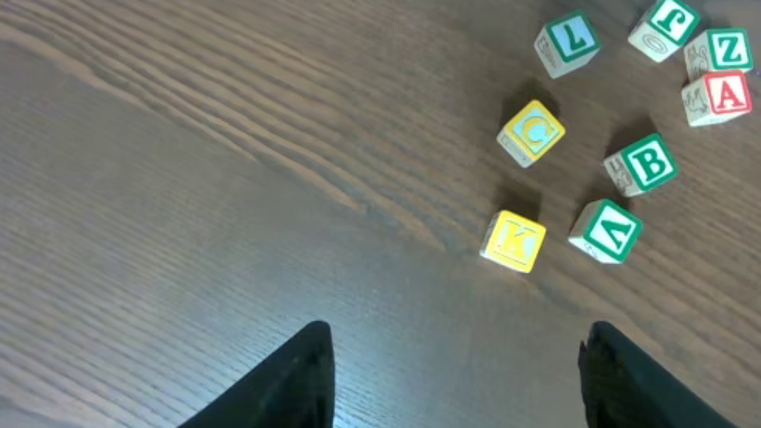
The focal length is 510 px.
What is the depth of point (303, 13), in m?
0.35
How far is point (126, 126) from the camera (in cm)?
32.7
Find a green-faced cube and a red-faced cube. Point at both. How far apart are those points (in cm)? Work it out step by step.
Green-faced cube: pixel (659, 34), depth ≈ 34.2 cm
Red-faced cube: pixel (718, 101), depth ≈ 33.4 cm
Difference across the image ≈ 5.9 cm
Depth difference = 34.2 - 33.4 = 0.8 cm
Distance = sqrt(difference across the image^2 + depth difference^2) = sqrt(5.9^2 + 0.8^2) = 6.0 cm
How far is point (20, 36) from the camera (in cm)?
33.1
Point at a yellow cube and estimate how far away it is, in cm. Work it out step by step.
Pixel: (515, 236)
Edge pixels: (487, 231), (538, 251)
Span in pixels = sqrt((538 - 487)^2 + (251 - 231)^2) = 55 px
Real span ≈ 3.3 cm
Depth = focal length * real span / span in pixels = 510 * 3.3 / 55 = 30.6 cm
